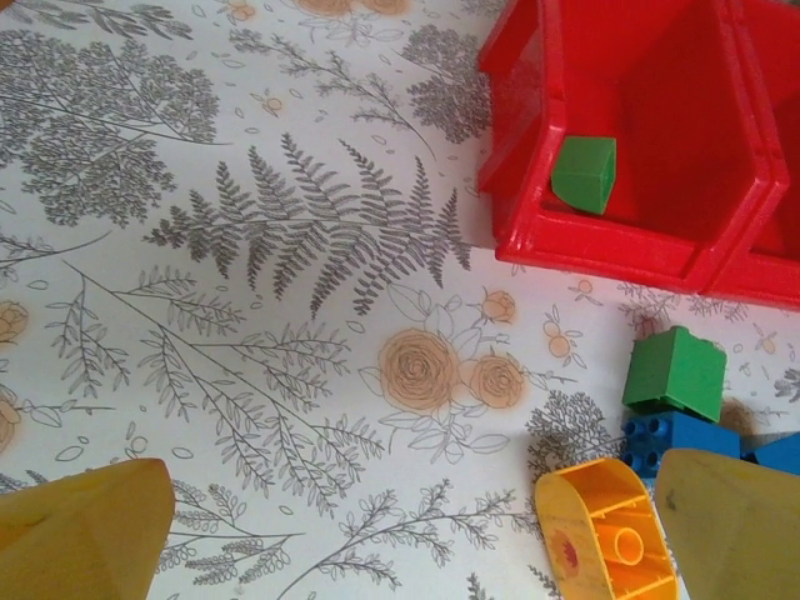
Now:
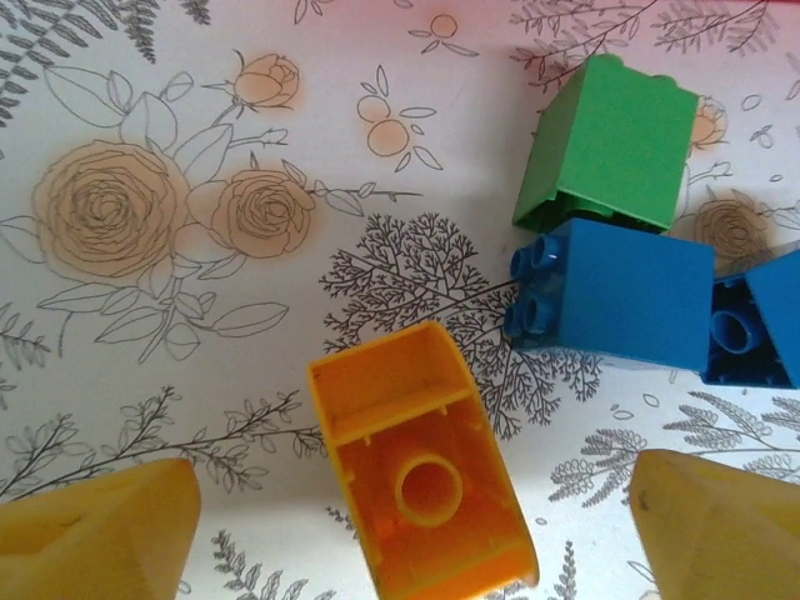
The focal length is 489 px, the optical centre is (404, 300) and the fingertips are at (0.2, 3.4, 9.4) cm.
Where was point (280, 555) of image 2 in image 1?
[504, 593]
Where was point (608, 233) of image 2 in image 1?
[691, 421]
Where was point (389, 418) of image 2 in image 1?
[612, 505]
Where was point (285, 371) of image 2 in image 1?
[507, 477]
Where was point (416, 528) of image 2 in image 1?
[624, 565]
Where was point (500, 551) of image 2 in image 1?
[663, 581]
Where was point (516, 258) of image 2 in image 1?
[631, 425]
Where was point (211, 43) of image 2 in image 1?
[471, 281]
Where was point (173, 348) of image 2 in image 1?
[449, 455]
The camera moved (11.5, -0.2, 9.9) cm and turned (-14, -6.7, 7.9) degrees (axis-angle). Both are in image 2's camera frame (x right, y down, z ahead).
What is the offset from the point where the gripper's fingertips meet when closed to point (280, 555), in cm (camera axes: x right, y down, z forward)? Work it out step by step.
Same point in image 1: (504, 593)
Lens distortion: small
Without the rotation = (504, 593) rotated by (14, 6.7, -7.9) degrees = (581, 437)
Shift in x = 581 - 280 = 301 px
Pixels from centre = 581 - 404 = 177 px
Depth = (focal length * move right - pixels from centre * move ahead) / shift = (489 * 11.5 - 177 * 9.9) / 301 = (5623.5 - 1752.3) / 301 = 3871.2 / 301 = 12.9 cm
Right of the camera = (x - centre x) * depth / focal length = (280 - 404) * 12.9 / 489 = -3.3 cm
Down from the camera = (y - centre y) * depth / focal length = (555 - 300) * 12.9 / 489 = 6.7 cm
Offset = (right, down, depth) - fingertips = (-3.3, 6.7, 12.9) - (0.2, 3.4, 9.4) = (-3.5, 3.3, 3.5) cm
Between the fingers? no
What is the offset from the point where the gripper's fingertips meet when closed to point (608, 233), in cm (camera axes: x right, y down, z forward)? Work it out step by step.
Same point in image 1: (691, 421)
Lens distortion: small
Without the rotation = (691, 421) rotated by (14, 6.7, -7.9) degrees = (773, 257)
Shift in x = 773 - 608 = 165 px
Pixels from centre = 773 - 404 = 369 px
Depth = (focal length * move right - pixels from centre * move ahead) / shift = (489 * 11.5 - 369 * 9.9) / 165 = (5623.5 - 3653.1) / 165 = 1970.4 / 165 = 11.9 cm
Right of the camera = (x - centre x) * depth / focal length = (608 - 404) * 11.9 / 489 = 5.0 cm
Down from the camera = (y - centre y) * depth / focal length = (233 - 300) * 11.9 / 489 = -1.6 cm
Offset = (right, down, depth) - fingertips = (5.0, -1.6, 11.9) - (0.2, 3.4, 9.4) = (4.8, -5.0, 2.5) cm
Between the fingers? no
